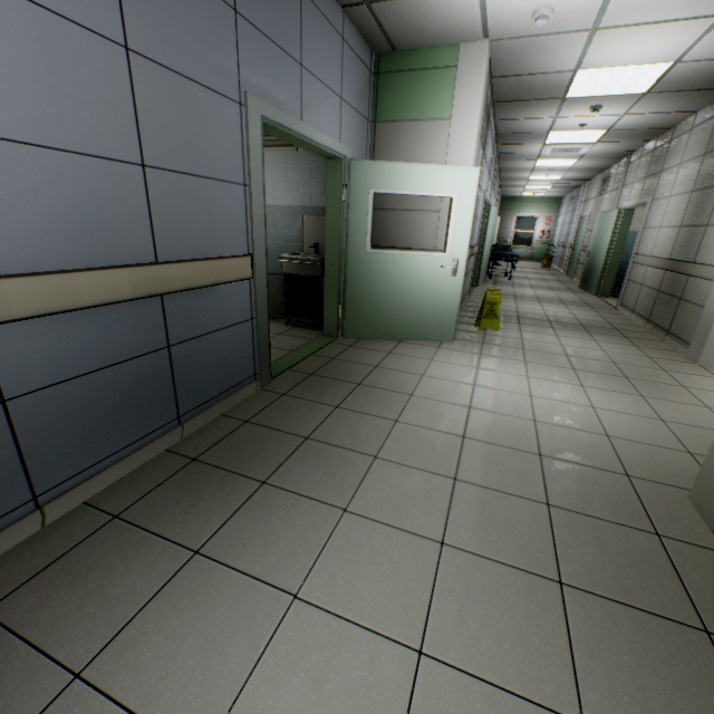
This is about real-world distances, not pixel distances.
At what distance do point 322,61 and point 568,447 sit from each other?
3816 millimetres

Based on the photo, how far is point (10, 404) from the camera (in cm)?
148

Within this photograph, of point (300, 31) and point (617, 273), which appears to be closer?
point (300, 31)

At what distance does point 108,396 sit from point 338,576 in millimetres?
1462

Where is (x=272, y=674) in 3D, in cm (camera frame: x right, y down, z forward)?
(-27, 104, 117)

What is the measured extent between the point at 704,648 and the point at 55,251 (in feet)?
9.81

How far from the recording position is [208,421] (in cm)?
258

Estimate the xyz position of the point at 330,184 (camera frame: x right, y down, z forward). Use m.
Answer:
(-0.30, -1.95, 4.03)

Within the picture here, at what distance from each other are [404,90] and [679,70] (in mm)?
3262

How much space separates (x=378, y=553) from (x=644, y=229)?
821 centimetres

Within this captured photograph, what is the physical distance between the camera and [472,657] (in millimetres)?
1239

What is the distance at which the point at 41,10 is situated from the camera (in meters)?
1.36

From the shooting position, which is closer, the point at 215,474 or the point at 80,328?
the point at 80,328

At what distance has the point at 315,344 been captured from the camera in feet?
14.1

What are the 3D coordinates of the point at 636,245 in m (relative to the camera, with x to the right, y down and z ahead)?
(5.49, -2.18, 7.01)

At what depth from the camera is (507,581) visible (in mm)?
1517

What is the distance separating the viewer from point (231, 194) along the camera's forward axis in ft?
8.01

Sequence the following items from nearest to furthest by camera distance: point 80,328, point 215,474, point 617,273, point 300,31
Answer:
point 80,328 < point 215,474 < point 300,31 < point 617,273

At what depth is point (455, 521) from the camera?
1.82m

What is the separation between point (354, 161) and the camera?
387 centimetres

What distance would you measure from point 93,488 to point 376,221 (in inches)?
165

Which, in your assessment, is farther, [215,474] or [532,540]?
[215,474]

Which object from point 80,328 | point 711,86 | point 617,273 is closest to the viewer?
point 80,328
